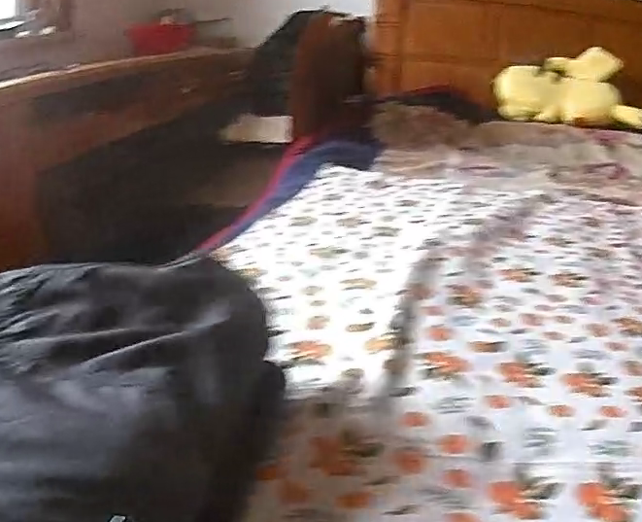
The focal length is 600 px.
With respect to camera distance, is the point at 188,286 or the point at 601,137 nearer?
the point at 188,286

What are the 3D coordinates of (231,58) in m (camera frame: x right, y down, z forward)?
(-0.316, -0.698, 1.967)

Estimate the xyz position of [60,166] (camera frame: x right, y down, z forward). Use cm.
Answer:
(-56.5, -21.8, 120.4)

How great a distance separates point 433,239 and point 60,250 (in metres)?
0.827

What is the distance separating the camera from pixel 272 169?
1496 millimetres

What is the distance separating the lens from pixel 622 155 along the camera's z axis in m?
1.509

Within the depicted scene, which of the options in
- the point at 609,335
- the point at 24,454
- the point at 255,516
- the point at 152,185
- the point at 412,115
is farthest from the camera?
the point at 412,115

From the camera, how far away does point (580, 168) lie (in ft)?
4.736

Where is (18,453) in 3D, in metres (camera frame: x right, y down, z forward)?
(-0.147, 0.085, 0.250)

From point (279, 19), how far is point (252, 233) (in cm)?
151.6

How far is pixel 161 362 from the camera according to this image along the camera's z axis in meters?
0.347

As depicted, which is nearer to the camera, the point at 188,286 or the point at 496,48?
the point at 188,286

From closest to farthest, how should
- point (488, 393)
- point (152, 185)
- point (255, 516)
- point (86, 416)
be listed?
point (86, 416), point (255, 516), point (488, 393), point (152, 185)

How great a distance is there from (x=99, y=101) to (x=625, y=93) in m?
1.607

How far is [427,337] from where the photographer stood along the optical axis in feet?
1.922

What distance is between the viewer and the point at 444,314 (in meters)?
0.636

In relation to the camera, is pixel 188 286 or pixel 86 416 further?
pixel 188 286

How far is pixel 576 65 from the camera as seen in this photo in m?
1.730

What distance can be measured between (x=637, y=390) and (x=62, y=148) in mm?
1179

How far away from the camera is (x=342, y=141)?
4.643 ft

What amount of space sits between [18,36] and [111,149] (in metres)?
0.569

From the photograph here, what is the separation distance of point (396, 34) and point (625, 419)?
1.783 metres

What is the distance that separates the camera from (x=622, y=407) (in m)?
0.462
